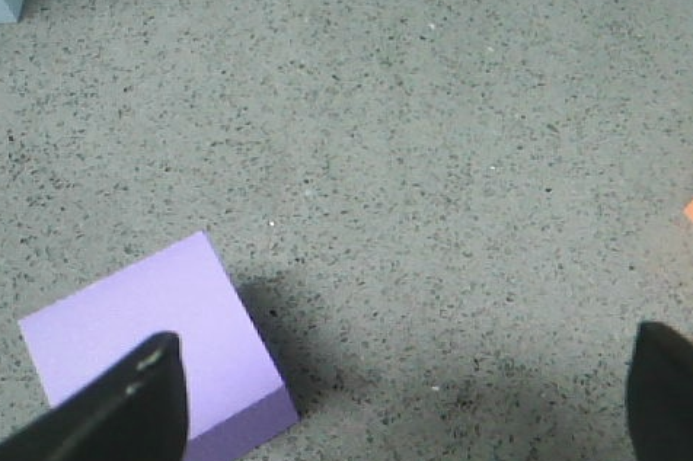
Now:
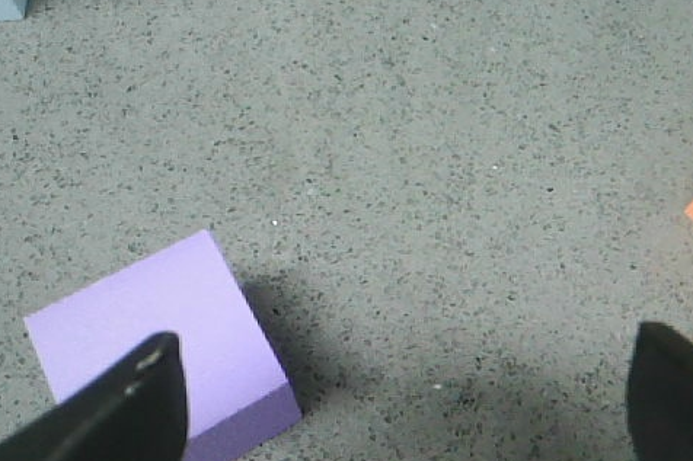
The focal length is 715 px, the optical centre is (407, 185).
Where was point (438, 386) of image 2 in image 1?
[436, 387]
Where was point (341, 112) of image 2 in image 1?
[338, 113]
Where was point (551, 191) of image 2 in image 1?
[549, 191]
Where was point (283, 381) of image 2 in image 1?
[279, 384]
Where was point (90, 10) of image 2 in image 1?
[87, 11]
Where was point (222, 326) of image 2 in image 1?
[217, 328]
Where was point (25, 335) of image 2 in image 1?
[20, 337]
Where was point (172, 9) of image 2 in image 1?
[169, 9]
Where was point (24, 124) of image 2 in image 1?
[19, 125]
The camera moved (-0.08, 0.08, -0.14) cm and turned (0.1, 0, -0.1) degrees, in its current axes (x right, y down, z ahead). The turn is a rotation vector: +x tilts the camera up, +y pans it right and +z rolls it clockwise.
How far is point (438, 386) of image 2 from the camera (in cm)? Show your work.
Same point in image 1: (436, 387)
Lens distortion: small
Corrected for the turn = (436, 387) rotated by (-0.1, 0, 0.1) degrees = (436, 388)
Shift in x = 436 - 438 = -2 px, too small to triangulate
Estimated depth ≈ 27.9 cm
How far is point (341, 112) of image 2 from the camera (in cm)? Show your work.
Same point in image 1: (338, 113)
Lens distortion: small
Corrected for the turn = (338, 113) rotated by (-0.1, 0, 0.1) degrees = (338, 114)
Shift in x = 338 - 341 = -3 px, too small to triangulate
Estimated depth ≈ 33.5 cm
